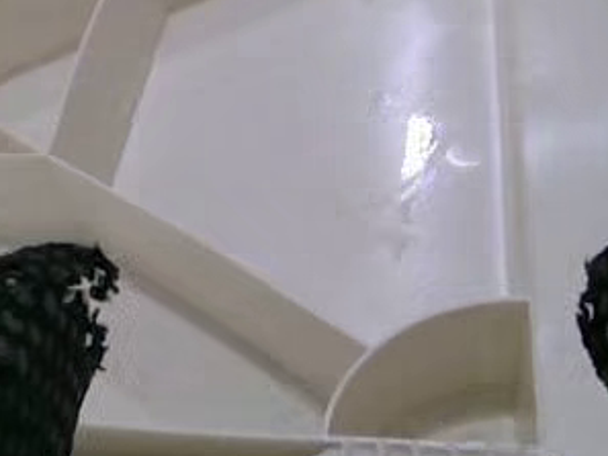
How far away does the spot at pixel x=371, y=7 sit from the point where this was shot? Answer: 9.8 in from the camera.
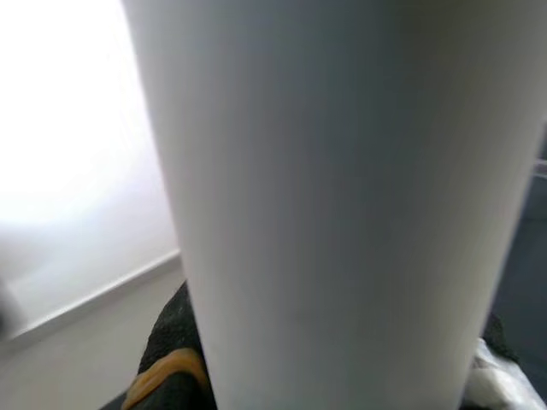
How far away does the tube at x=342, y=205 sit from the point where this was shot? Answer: 2.0 in from the camera.
